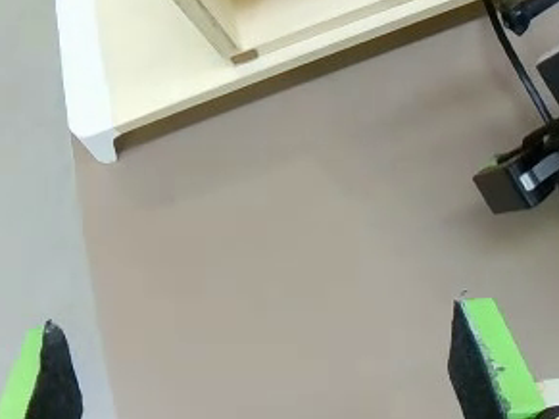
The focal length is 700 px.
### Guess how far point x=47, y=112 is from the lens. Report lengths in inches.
about 60.6 inches

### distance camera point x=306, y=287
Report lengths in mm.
about 526 millimetres

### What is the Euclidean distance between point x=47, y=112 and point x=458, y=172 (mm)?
about 1242 millimetres

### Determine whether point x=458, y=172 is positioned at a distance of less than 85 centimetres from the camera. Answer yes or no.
yes

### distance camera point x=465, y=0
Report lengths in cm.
about 49.2 centimetres

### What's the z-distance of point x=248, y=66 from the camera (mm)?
about 523 millimetres

